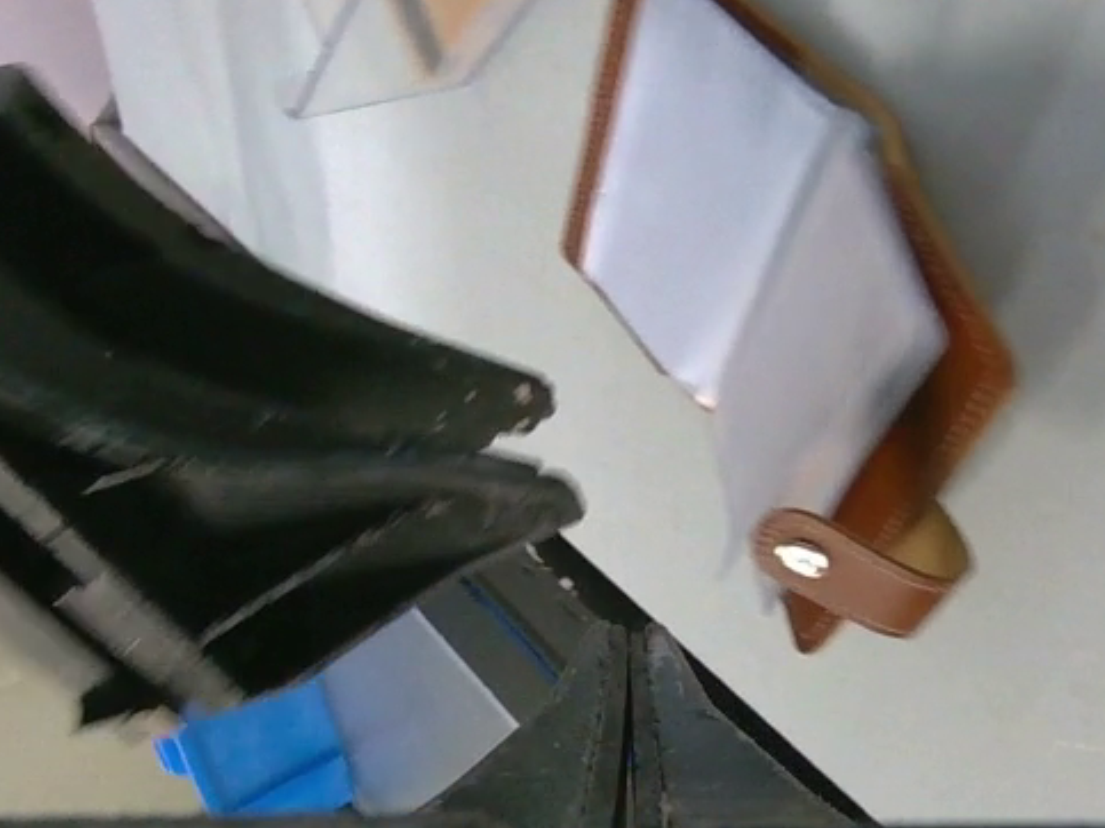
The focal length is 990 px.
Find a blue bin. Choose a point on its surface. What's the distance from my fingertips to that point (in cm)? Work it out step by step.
Where the fingertips would meet: pixel (631, 637), depth: about 14.9 cm
Blue bin: pixel (259, 753), depth: about 76.2 cm
Ahead = object depth - fingertip depth = 76.2 - 14.9 = 61.3 cm
Right of the fingertips: about -29.1 cm
Down from the fingertips: about 16.2 cm
Straight-line distance = sqrt(ahead^2 + right^2 + down^2) = sqrt(61.3^2 + (-29.1)^2 + 16.2^2) = 69.8 cm
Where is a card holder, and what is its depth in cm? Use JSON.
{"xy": [865, 563], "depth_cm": 19.1}
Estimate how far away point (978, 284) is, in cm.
20.8
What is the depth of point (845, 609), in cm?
20.0
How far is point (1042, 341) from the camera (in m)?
0.202
